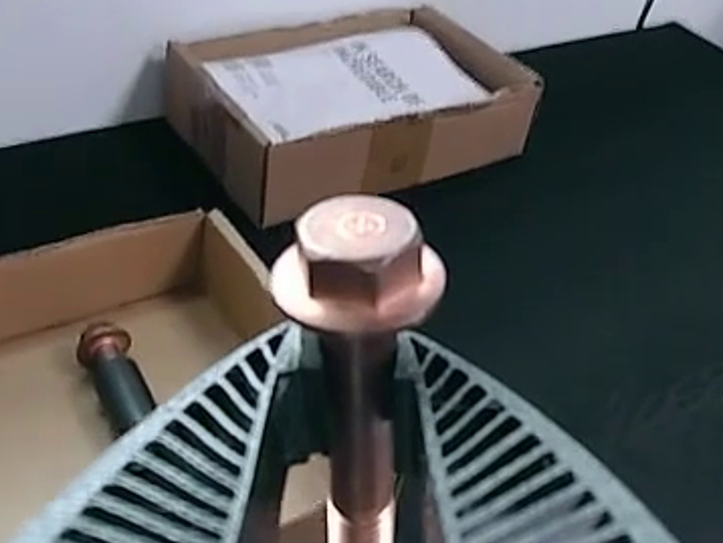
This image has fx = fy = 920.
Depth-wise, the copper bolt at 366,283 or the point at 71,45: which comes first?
the copper bolt at 366,283

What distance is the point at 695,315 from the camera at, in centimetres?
45.3 centimetres

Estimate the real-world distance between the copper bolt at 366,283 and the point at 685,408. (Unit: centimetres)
34.1 centimetres

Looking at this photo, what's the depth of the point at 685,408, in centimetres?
40.5 centimetres

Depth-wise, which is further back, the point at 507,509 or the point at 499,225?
the point at 499,225

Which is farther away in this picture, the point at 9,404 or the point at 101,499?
the point at 9,404

